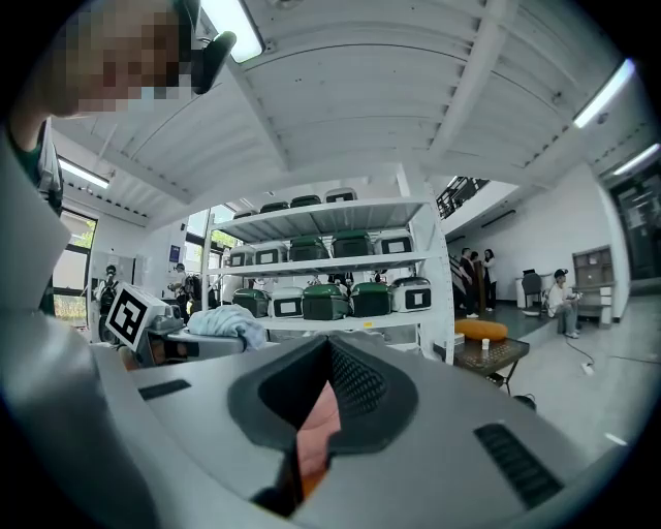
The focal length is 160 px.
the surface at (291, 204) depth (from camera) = 1.35 metres
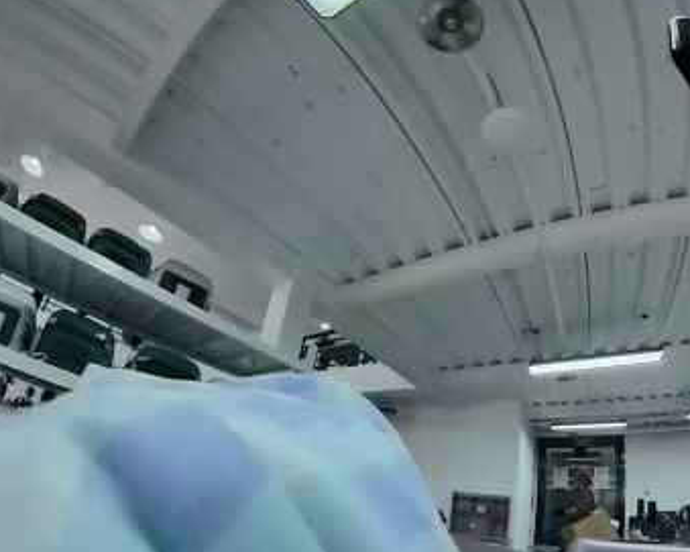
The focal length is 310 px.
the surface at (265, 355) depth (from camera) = 1.44 metres
